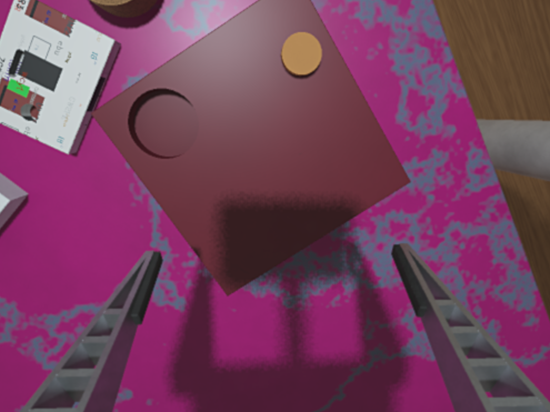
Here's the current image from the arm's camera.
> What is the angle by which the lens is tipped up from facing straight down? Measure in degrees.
16 deg.
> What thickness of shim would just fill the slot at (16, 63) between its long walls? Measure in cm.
0.5 cm.
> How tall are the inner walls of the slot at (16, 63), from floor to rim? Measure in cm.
0.7 cm.
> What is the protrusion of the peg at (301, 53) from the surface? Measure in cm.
0.6 cm.
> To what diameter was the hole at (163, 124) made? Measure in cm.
4.0 cm.
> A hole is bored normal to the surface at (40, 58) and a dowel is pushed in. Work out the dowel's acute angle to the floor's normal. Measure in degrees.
0 deg.
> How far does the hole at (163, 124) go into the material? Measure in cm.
1.1 cm.
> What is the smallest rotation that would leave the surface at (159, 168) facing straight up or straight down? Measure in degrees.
0 deg.
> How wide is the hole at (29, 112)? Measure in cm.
1.1 cm.
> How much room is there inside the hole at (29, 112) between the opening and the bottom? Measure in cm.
1.0 cm.
